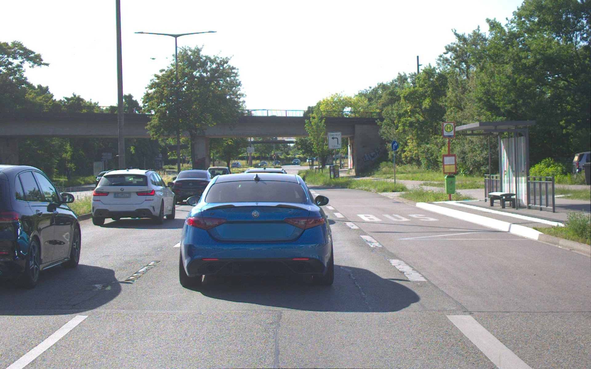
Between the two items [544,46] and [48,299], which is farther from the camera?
[544,46]

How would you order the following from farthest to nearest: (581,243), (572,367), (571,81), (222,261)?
1. (571,81)
2. (581,243)
3. (222,261)
4. (572,367)

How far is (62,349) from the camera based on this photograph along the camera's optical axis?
28.9 ft

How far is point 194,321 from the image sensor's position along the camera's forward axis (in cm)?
1048

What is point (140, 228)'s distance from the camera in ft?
84.8

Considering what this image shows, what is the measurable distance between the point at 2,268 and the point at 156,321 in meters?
2.34

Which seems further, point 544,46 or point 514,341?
point 544,46

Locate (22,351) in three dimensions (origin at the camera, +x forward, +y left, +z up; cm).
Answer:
(885, 228, -142)

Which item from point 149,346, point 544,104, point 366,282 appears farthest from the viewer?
point 544,104

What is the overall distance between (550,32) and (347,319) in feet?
186

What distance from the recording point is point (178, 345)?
898 cm

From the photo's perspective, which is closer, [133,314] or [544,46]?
[133,314]

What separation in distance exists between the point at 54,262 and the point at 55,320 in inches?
190

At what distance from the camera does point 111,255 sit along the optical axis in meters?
17.9

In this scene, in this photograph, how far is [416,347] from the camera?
29.7 ft

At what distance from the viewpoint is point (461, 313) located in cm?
1097

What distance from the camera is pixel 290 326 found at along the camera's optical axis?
10098 mm

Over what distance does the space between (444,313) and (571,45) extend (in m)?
54.1

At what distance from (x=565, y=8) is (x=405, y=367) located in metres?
56.4

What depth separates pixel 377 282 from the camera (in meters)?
14.0

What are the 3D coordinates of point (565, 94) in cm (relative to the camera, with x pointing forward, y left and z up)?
(6010, -1552, 491)

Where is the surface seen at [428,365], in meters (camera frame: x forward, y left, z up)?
(8.26, -1.05, -1.44)

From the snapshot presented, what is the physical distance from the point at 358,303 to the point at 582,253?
810 cm
